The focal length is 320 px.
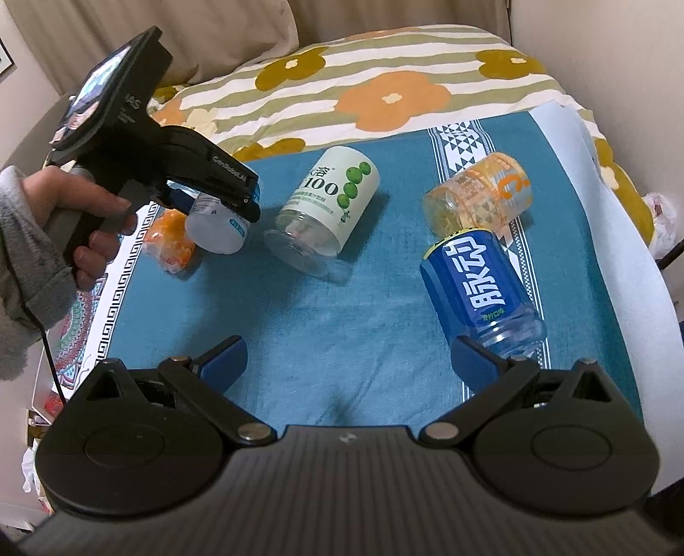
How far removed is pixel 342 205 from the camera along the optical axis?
265 mm

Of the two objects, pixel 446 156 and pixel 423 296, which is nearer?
pixel 423 296

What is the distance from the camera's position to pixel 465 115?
61.3cm

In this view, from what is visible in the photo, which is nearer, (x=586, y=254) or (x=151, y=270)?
(x=586, y=254)

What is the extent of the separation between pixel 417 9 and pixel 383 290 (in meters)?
1.346

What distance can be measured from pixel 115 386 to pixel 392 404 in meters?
0.196

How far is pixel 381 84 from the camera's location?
76.8 centimetres

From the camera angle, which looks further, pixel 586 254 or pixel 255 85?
pixel 255 85

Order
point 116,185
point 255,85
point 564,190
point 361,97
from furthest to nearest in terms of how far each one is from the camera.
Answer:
point 255,85
point 361,97
point 564,190
point 116,185

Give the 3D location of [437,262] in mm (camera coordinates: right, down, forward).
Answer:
(62, -3, 211)

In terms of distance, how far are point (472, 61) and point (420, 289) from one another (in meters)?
0.855

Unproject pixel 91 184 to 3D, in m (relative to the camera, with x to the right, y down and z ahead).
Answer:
(-0.161, -0.052, 0.149)

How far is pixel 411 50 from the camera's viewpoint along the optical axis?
83.9 cm

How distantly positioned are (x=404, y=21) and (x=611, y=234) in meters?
1.338

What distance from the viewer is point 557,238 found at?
24.9cm

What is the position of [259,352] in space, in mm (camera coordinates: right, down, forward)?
(-77, 76, 270)

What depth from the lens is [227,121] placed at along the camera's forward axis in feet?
2.973

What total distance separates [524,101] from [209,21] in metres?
1.260

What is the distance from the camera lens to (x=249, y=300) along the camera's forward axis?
0.987 feet

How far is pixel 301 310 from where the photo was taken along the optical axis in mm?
282

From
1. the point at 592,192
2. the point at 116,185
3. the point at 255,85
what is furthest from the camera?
the point at 255,85

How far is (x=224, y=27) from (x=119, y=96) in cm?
132.9

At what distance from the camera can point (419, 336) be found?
0.244 metres
